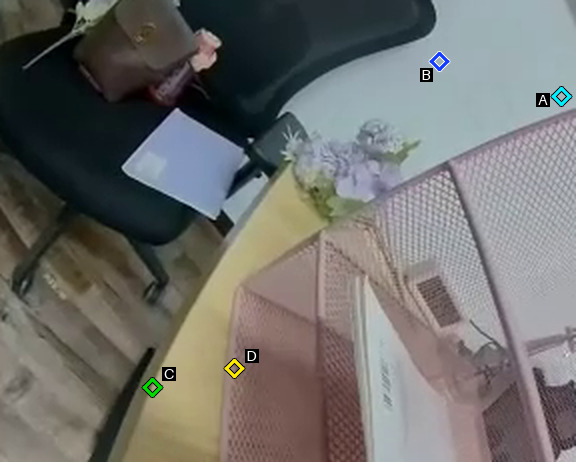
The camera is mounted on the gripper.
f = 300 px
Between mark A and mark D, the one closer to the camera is mark D.
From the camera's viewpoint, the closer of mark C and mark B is mark C.
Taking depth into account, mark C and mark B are 92.5 centimetres apart.
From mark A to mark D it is 98.4 centimetres.
